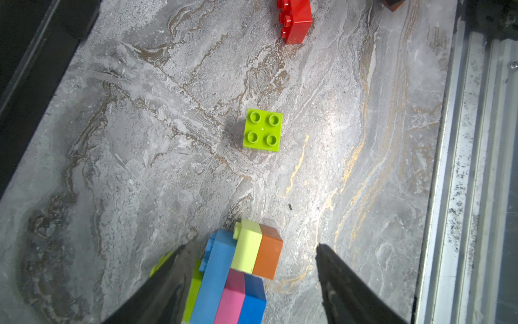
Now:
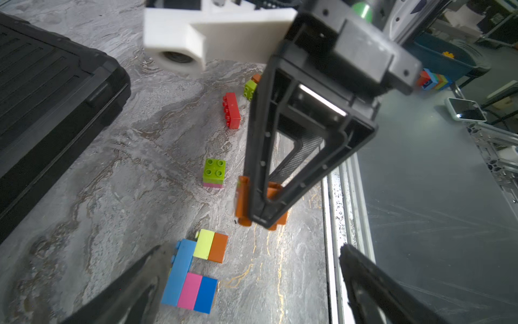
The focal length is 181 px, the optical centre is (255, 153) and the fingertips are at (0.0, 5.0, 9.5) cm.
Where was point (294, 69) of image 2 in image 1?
out of view
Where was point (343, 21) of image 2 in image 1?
out of view
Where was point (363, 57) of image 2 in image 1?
out of view
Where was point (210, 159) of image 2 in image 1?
[255, 110]
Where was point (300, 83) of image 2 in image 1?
out of view
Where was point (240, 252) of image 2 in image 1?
[295, 249]
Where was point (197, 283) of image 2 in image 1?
[238, 304]
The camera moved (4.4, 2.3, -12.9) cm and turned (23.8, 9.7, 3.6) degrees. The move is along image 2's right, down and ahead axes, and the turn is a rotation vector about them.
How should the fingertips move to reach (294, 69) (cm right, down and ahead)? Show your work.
Same point in image 1: out of view, so can't triangulate
Depth ≈ 9.0 cm
Right of the camera ≈ 2.0 cm
Down from the camera ≈ -3.9 cm
From the fingertips = (right, down, depth) − fingertips = (2.0, -3.9, 9.0) − (0.0, 5.0, 9.5) = (2.0, -8.9, -0.5) cm
Is that point where the fingertips would close? no
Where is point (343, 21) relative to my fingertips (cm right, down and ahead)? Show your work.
Same point in image 1: out of view, so can't triangulate
Depth ≈ 8.7 cm
Right of the camera ≈ 4.2 cm
Down from the camera ≈ -5.9 cm
From the fingertips = (right, down, depth) − fingertips = (4.2, -5.9, 8.7) − (0.0, 5.0, 9.5) = (4.2, -10.9, -0.8) cm
Is that point where the fingertips would close? no
